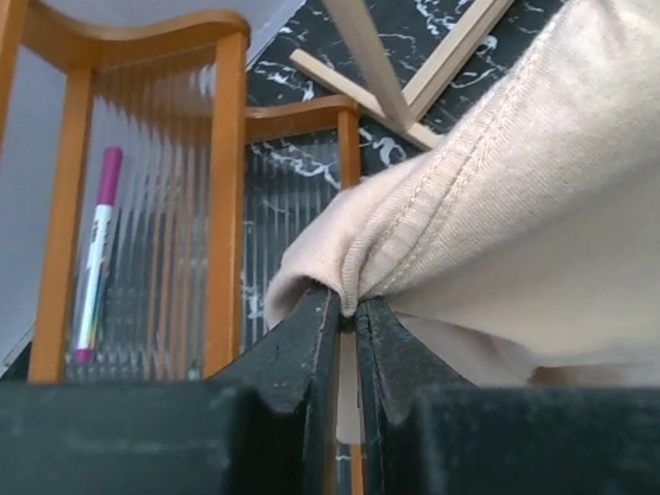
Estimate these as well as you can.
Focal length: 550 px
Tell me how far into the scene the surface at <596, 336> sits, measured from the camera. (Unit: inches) 6.7in
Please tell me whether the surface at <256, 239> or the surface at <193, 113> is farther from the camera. the surface at <256, 239>
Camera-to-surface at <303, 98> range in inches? 20.9in
